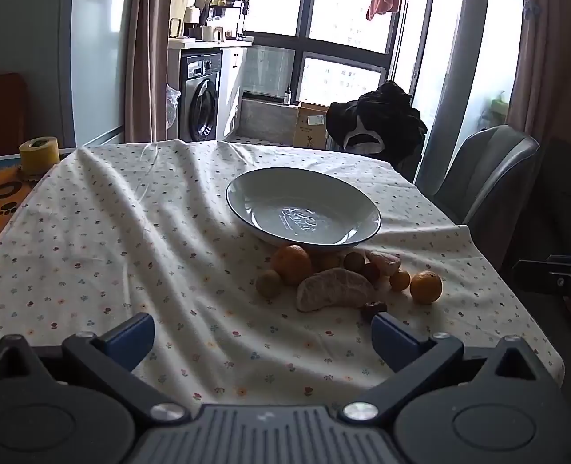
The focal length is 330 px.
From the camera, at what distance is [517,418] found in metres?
0.047

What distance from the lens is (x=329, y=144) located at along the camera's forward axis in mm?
1493

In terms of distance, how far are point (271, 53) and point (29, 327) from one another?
2.994 m

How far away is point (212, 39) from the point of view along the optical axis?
184.3cm

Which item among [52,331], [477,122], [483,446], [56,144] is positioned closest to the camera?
[483,446]

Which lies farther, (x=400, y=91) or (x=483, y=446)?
(x=400, y=91)

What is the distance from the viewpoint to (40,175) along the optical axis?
18.09 inches

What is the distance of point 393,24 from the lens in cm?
228.0

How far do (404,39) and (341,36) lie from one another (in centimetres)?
57.6

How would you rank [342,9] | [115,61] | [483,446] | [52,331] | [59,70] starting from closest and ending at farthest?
[483,446] → [52,331] → [59,70] → [115,61] → [342,9]

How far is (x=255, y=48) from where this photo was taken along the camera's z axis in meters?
2.671

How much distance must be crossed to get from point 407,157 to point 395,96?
27.3 centimetres

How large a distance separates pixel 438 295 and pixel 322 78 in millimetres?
2803

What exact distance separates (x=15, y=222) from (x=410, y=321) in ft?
1.647

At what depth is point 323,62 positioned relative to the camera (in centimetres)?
264.7

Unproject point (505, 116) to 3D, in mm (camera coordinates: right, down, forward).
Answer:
(937, -483, 1103)

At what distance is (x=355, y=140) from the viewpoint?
4.481ft

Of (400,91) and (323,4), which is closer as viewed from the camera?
(400,91)

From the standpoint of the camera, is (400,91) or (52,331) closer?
(52,331)

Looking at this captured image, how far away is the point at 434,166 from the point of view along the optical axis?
54.72 inches

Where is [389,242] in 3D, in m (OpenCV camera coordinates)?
(0.146, 0.014, 0.447)

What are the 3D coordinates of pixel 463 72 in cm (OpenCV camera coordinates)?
(77.1, -68.1, 114.5)

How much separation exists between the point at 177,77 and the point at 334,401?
1.712m
